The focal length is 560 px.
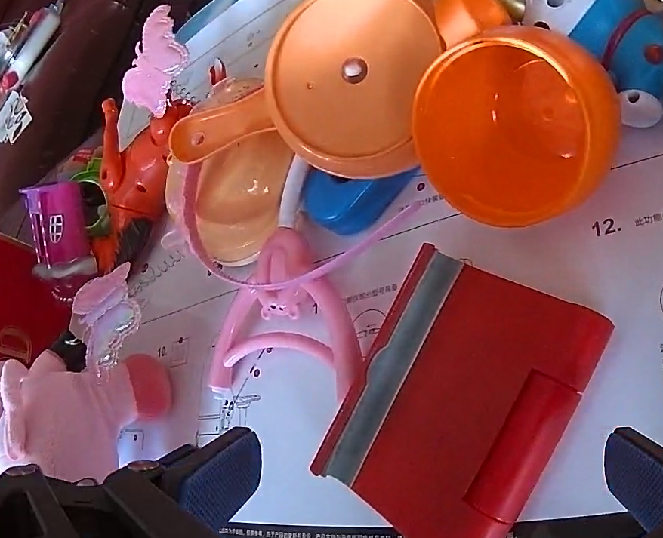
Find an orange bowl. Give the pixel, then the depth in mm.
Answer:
(516, 127), 184 mm

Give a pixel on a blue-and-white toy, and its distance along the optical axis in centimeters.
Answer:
(618, 29), 17.3 centimeters

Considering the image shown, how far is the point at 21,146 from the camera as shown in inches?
46.47

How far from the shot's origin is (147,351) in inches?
14.13

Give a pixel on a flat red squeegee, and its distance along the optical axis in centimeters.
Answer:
(467, 391), 18.7 centimeters

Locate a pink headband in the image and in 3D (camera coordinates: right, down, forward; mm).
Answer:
(339,258), at (4, -5, 256)

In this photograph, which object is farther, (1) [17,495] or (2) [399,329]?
(2) [399,329]

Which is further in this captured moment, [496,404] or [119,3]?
[119,3]

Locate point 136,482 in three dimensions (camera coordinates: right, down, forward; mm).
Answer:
(-33, 34, 84)

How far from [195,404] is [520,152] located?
0.724 ft

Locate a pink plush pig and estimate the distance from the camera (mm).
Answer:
(36,413), 258 mm

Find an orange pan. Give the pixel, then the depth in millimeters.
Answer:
[353,74], 222 millimeters

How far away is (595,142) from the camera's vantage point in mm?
152

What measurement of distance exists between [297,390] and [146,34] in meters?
0.216

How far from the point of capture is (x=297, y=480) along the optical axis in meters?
0.242

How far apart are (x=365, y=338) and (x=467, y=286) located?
5.9 cm

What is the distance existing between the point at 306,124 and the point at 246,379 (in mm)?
132

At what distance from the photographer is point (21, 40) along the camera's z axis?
150.6cm

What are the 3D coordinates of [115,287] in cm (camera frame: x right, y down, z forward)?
(-11.6, 0.8, 28.6)

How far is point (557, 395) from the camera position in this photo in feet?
0.549

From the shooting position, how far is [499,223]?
0.189 metres

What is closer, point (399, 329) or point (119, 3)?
point (399, 329)

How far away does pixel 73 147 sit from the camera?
49.42 inches
